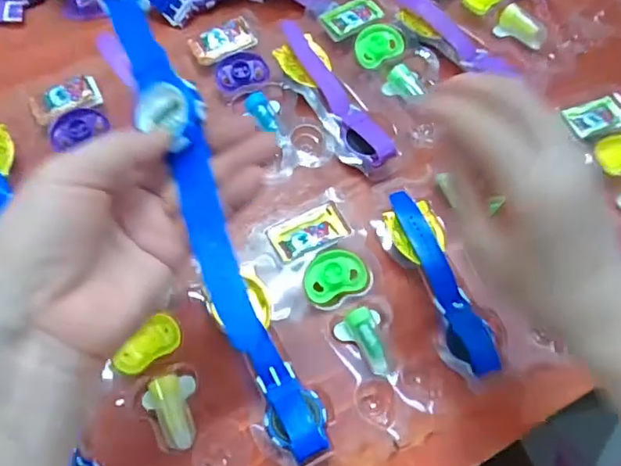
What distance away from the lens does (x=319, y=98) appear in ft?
1.45

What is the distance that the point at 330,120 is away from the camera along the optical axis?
435mm

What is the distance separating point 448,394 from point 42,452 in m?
0.25

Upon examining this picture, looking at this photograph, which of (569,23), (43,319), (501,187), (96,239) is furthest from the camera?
(569,23)

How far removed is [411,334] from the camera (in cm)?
37.7

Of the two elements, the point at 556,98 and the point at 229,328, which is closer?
the point at 229,328

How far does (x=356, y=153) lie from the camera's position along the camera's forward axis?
428mm

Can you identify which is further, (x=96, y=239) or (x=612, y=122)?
(x=612, y=122)

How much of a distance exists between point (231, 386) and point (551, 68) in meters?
0.39

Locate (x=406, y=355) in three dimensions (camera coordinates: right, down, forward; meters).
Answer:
(0.067, 0.086, 0.373)

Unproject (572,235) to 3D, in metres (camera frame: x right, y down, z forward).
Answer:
(0.120, 0.001, 0.243)

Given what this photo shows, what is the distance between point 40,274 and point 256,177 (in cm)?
10.2

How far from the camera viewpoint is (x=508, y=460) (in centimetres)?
69.6

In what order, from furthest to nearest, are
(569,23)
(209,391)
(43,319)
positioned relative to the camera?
(569,23) → (209,391) → (43,319)

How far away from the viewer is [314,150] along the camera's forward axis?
433 mm

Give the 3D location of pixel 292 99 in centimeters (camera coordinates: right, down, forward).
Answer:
(-1.5, -11.2, 44.8)

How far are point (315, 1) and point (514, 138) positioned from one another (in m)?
0.32

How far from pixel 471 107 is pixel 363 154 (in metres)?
0.17

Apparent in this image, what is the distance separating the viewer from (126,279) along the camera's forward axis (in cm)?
23.2

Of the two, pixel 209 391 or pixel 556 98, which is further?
pixel 556 98

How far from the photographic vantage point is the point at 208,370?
36.1 centimetres

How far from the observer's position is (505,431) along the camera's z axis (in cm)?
36.0

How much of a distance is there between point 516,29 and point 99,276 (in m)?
0.45
